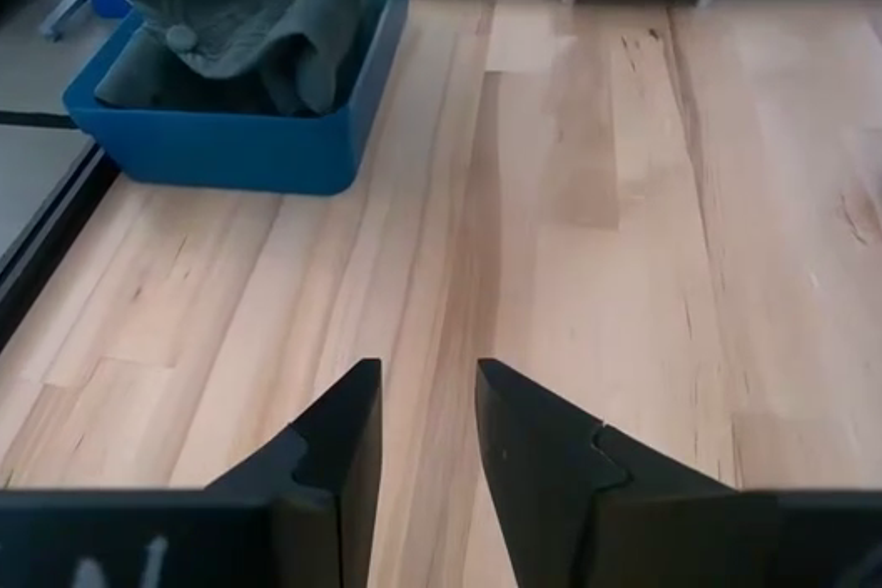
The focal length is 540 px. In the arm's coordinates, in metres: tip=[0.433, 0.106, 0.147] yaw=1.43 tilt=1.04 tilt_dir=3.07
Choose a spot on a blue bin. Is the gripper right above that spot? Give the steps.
Blue bin: pixel (279, 154)
Where the gripper would land: (449, 567)
Offset right in the picture ~ -0.085 m
Offset up in the picture ~ 0.219 m
Picture right, in the arm's axes = (cos(yaw), sin(yaw)) = (cos(1.43), sin(1.43)) = (0.140, 0.990)
Picture up, in the arm's axes = (-sin(yaw), cos(yaw)) = (-0.990, 0.140)
Move = offset right * picture right + offset up * picture up = -0.085 * (0.140, 0.990) + 0.219 * (-0.990, 0.140) = (-0.229, -0.053) m
Goal = tip + move = (0.433, 0.106) + (-0.229, -0.053) = (0.204, 0.053) m
Length of the move = sqrt((-0.229)**2 + (-0.053)**2) = 0.235 m
Lined up (within 0.02 m)? 0.235 >= 0.02, so no
